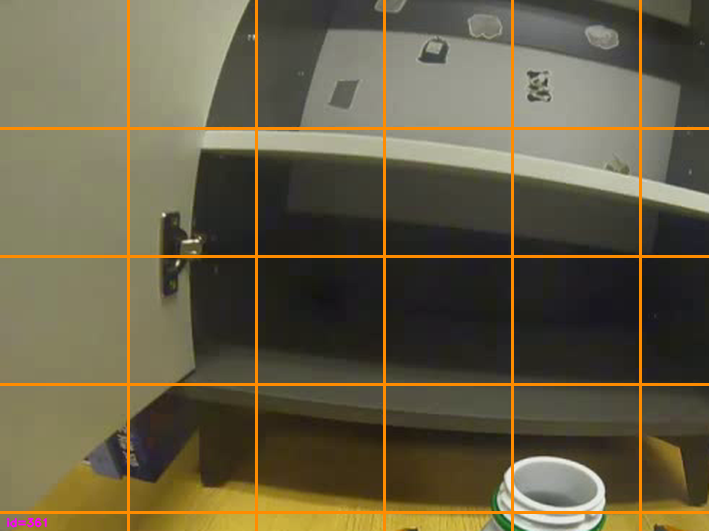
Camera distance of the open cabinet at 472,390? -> 33.8 cm
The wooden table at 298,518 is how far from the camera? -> 33.0 cm
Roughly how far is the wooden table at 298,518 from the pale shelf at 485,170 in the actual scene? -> 33.4 cm
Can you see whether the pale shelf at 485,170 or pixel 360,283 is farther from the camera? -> Pixel 360,283
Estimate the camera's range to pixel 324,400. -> 31.9 cm
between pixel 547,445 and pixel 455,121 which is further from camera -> Pixel 455,121
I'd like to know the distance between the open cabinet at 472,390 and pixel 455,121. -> 38.4 cm
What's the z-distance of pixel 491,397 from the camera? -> 32.3 cm
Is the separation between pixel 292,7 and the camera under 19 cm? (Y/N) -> N
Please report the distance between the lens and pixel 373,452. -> 42.4 cm
